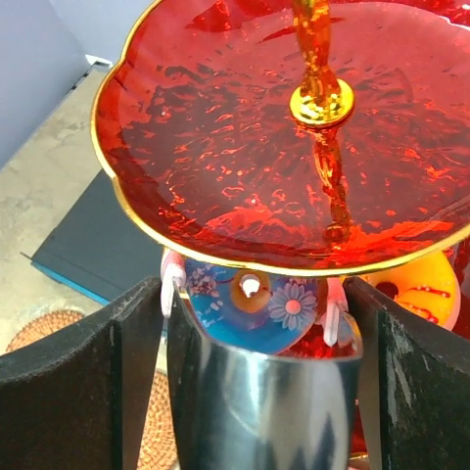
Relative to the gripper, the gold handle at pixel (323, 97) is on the right.
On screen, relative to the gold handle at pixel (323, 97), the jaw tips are lower.
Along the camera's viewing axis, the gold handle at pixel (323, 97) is 151 mm out.
